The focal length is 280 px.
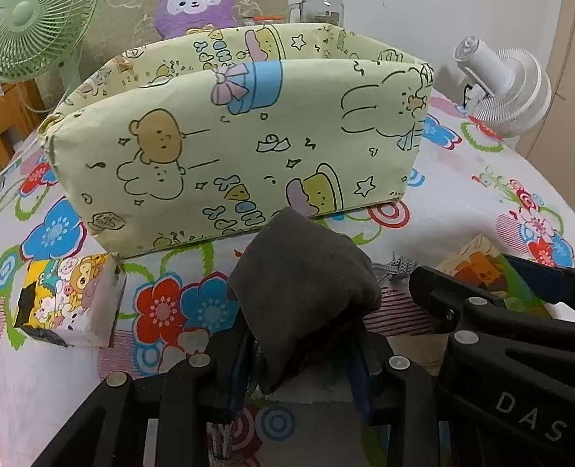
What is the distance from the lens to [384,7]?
46.6 centimetres

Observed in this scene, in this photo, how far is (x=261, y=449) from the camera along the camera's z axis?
0.09 metres

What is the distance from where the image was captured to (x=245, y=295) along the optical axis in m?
0.10

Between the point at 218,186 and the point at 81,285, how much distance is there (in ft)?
0.30

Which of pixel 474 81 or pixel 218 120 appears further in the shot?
pixel 474 81

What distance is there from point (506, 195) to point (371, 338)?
8.26 inches

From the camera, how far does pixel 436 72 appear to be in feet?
2.06

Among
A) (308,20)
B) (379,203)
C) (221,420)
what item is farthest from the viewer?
(308,20)

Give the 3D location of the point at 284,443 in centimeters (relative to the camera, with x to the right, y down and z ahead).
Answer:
(-0.2, 9.0, 9.5)

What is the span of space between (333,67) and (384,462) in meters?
0.17

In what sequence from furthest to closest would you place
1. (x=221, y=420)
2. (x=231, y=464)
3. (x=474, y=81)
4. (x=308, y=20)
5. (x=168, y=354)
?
(x=474, y=81), (x=308, y=20), (x=168, y=354), (x=231, y=464), (x=221, y=420)

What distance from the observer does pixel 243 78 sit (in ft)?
0.31

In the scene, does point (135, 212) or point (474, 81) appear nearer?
point (135, 212)

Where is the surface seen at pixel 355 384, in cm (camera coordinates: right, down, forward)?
(2.1, 4.7, 7.7)

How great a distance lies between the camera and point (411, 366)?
0.07 meters

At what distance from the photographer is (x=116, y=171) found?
0.10 metres

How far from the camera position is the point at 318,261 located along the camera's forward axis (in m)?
0.09

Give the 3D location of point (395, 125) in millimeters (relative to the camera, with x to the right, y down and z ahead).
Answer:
(56, -56, 131)

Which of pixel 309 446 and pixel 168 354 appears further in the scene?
pixel 168 354

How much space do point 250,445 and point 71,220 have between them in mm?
213

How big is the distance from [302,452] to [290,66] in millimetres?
158

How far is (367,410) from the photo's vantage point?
0.204 ft

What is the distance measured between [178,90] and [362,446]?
0.16 meters
